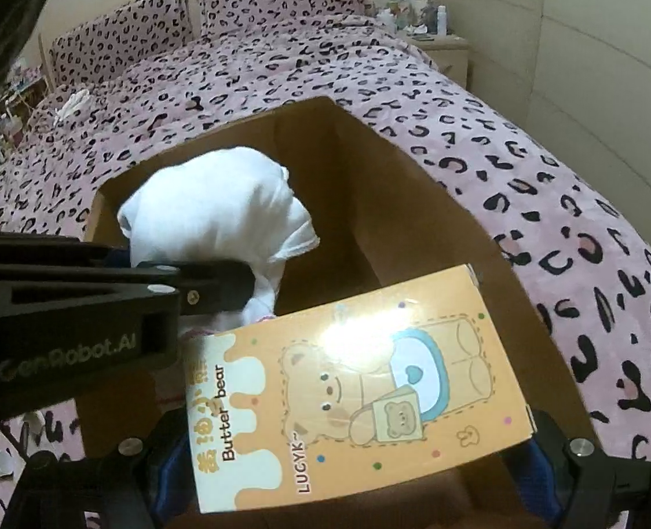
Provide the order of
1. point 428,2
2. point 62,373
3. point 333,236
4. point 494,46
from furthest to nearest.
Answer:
point 428,2, point 494,46, point 333,236, point 62,373

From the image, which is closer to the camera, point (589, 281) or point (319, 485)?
point (319, 485)

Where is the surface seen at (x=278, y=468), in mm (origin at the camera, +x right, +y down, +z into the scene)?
(-11, 43, 67)

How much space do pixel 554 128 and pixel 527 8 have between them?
1.502ft

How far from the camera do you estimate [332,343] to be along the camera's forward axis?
78 mm

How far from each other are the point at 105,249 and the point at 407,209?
0.445 ft

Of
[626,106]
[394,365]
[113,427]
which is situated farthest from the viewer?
[626,106]

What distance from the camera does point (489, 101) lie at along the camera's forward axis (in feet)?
4.375

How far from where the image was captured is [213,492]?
65mm

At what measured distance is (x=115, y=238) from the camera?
164 mm

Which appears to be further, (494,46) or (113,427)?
(494,46)

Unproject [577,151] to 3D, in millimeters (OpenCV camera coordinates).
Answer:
(801, -374, 891)

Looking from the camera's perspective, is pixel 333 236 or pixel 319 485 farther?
pixel 333 236

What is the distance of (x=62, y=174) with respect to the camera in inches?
24.30

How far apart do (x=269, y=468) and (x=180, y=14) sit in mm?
1711

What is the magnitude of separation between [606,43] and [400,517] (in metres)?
1.120

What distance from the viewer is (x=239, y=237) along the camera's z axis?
13.1 cm

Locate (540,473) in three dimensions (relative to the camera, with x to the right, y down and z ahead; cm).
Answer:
(4.9, 4.9, 6.1)

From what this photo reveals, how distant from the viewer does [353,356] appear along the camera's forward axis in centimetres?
7.6

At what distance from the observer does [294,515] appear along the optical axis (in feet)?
0.632

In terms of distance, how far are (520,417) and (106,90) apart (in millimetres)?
1559

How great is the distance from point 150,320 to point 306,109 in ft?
0.487

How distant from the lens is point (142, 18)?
113.6 cm
